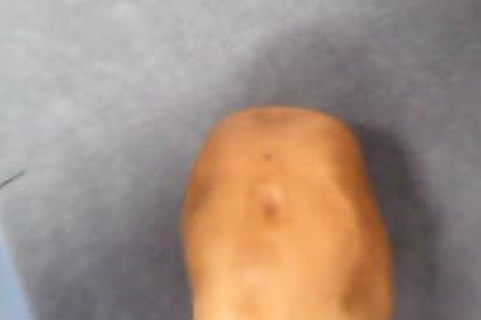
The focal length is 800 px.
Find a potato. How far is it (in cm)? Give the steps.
Location: (284, 226)
Edges: (187, 269), (388, 245)
Span in pixels = sqrt((388 - 187)**2 + (269 - 245)**2) = 202 px
True span ~ 5.9 cm
Depth = focal length * true span / span in pixels = 800 * 5.9 / 202 = 23.4 cm
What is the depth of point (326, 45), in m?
0.288
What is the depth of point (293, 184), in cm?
22.3
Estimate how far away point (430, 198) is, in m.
0.261
